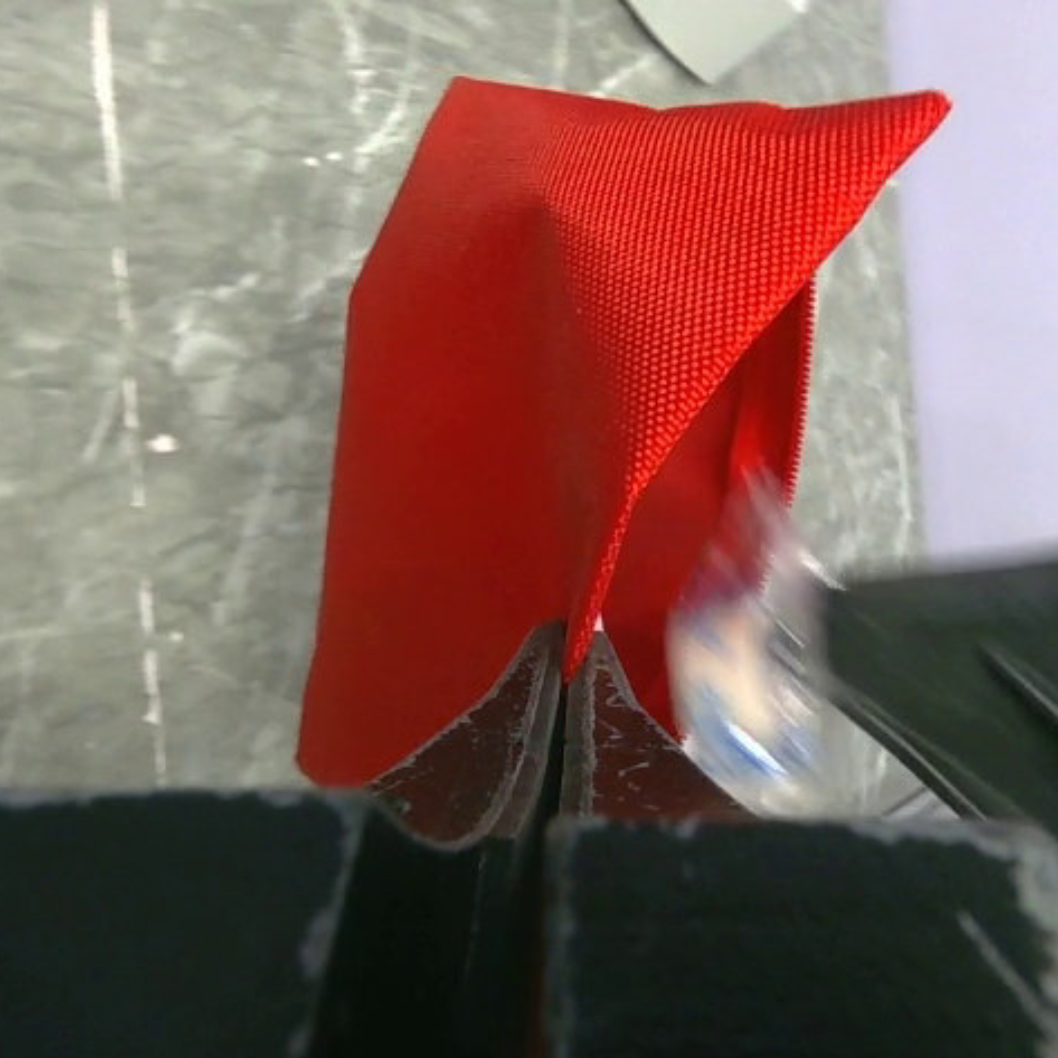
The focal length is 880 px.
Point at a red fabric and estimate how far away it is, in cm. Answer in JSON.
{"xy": [580, 303], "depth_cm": 12.5}
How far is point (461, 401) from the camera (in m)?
0.15
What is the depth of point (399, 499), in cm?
16.9
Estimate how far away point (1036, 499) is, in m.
0.69
